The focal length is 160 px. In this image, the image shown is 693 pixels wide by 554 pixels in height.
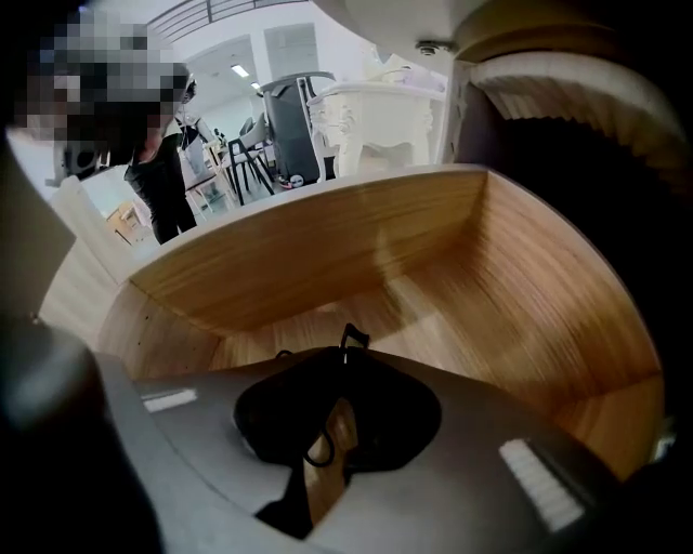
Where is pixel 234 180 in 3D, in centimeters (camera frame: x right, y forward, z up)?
(-111.0, 129.3, 90.7)

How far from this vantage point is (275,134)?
1140mm

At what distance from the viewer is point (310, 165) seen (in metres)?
1.39

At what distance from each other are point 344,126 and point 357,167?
0.525 ft

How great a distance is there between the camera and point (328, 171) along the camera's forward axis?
4.775ft

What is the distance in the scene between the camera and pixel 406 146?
0.57 meters

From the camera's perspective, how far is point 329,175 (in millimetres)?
1485

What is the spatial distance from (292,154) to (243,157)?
19.51 inches

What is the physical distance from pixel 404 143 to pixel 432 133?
13.4cm

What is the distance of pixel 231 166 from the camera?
1.19m

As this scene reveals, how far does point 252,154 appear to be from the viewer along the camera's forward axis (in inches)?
50.12

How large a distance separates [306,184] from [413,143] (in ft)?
4.11

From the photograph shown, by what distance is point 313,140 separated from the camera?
3.610ft

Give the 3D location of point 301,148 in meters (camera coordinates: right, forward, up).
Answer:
(-0.420, 1.265, 1.138)
